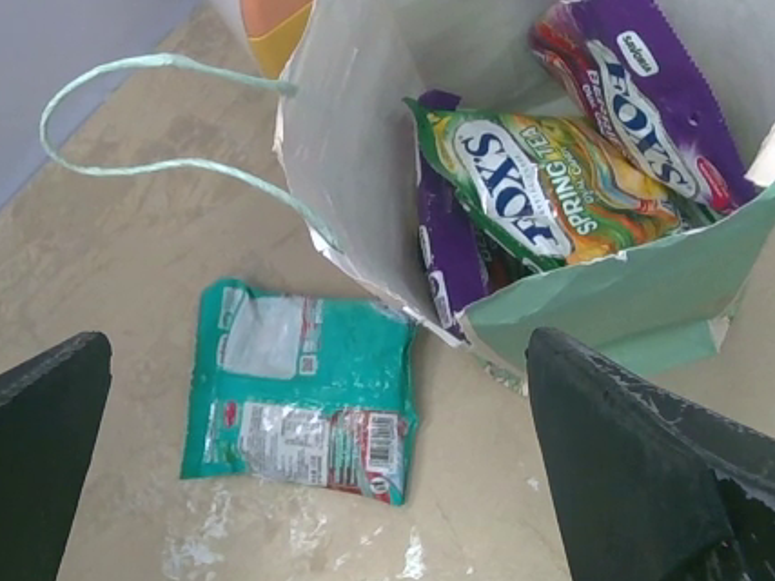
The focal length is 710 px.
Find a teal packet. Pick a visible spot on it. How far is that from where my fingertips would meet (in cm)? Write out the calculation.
Where the fingertips would meet: at (316, 346), depth ≈ 14.8 cm
Teal packet: at (300, 393), depth ≈ 44.8 cm
Forward = object depth − fingertip depth = 44.8 − 14.8 = 30.0 cm
Right of the fingertips ≈ -2.7 cm
Down from the fingertips ≈ 8.0 cm
Straight-line distance = √(forward² + right² + down²) = √(30.0² + (-2.7)² + 8.0²) = 31.2 cm
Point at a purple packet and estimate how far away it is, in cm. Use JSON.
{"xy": [607, 44], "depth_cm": 31.2}
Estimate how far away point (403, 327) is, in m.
0.448
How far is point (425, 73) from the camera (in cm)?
40.4
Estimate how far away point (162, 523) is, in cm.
48.3
